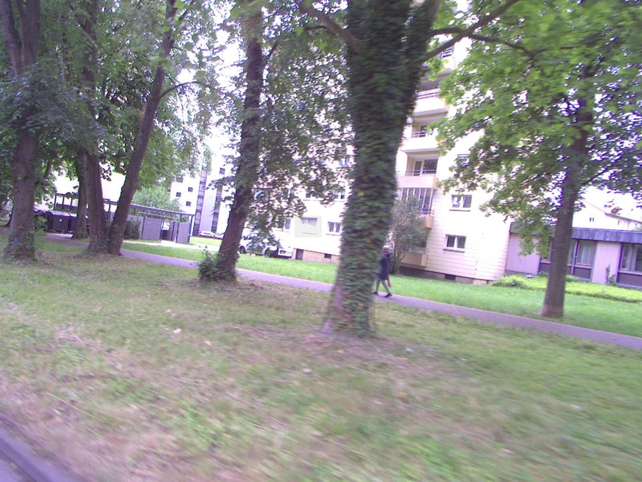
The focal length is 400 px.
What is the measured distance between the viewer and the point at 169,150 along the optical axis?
1868 cm

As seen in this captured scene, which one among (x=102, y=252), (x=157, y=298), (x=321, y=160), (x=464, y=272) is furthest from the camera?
(x=464, y=272)

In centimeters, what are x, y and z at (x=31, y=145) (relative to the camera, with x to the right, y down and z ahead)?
(-736, -234, 1006)

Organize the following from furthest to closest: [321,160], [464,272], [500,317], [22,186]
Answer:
1. [464,272]
2. [500,317]
3. [22,186]
4. [321,160]

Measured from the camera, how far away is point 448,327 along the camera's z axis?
9170 mm

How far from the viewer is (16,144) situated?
9.77 m

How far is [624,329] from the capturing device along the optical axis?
1262 centimetres

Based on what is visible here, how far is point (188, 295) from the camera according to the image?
9.22 metres

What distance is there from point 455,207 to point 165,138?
60.5 feet

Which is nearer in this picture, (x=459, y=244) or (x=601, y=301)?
(x=601, y=301)

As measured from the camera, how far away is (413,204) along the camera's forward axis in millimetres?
25990

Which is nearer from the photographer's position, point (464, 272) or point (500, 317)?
point (500, 317)

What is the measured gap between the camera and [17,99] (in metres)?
9.16

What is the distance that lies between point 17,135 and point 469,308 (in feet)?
45.1

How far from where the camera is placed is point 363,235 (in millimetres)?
5644

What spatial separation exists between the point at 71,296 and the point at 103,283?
203cm

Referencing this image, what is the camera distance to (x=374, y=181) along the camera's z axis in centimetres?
546

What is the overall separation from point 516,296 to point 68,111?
1971 cm

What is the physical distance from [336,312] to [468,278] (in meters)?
21.7

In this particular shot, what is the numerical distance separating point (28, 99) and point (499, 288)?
75.3 feet

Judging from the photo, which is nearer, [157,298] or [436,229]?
[157,298]

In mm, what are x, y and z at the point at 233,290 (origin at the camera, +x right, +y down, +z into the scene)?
(-2387, 1307, 10802)

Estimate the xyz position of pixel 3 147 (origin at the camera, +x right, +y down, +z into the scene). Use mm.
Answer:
(-7826, -2218, 9726)
